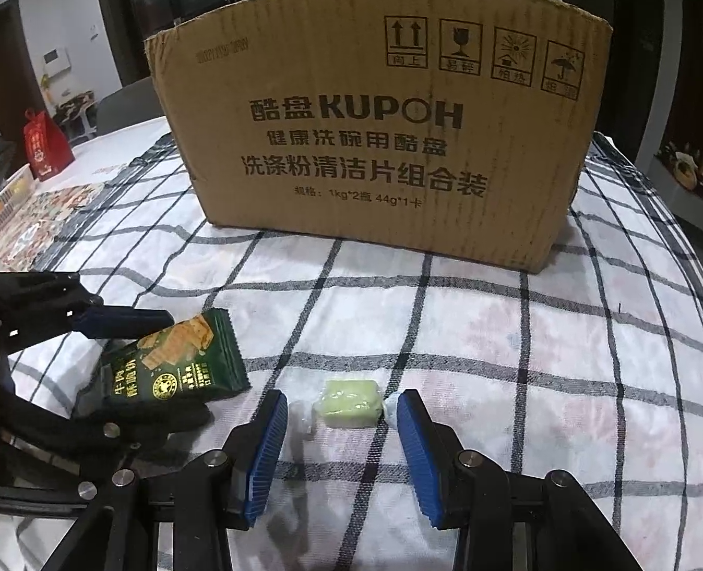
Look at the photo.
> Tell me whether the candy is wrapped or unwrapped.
The candy is still wrapped.
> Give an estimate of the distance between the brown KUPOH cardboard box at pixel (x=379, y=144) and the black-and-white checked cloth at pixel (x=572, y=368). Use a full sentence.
The brown KUPOH cardboard box at pixel (x=379, y=144) and the black-and-white checked cloth at pixel (x=572, y=368) are 146 mm apart.
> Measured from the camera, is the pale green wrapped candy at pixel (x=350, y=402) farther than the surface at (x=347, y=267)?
no
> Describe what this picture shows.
Black robotic grippers with blue tips are near a green wrapped candy and a dark green snack packet on a checked tablecloth, with a brown cardboard box behind them.
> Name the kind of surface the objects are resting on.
A table covered with a checked cloth
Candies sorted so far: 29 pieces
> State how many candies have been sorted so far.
29 pieces
